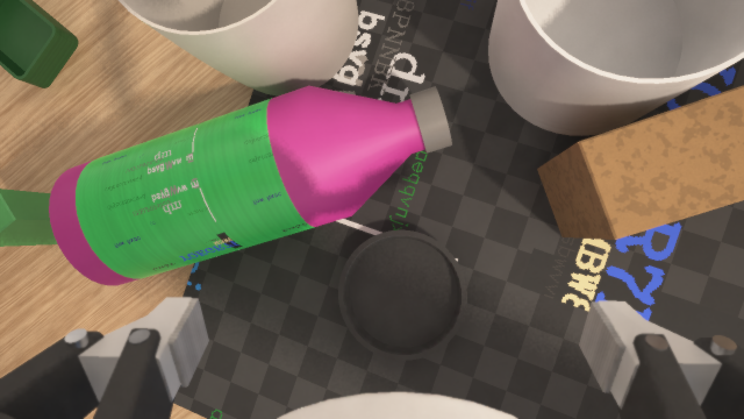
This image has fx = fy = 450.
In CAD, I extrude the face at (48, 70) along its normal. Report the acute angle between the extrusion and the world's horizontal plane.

roughly 0 degrees

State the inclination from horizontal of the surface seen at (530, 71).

roughly 90 degrees

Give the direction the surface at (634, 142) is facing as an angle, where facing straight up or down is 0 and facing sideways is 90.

roughly 0 degrees

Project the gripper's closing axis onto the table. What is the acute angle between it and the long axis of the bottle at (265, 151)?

roughly 16 degrees

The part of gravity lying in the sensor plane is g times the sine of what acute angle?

roughly 9 degrees

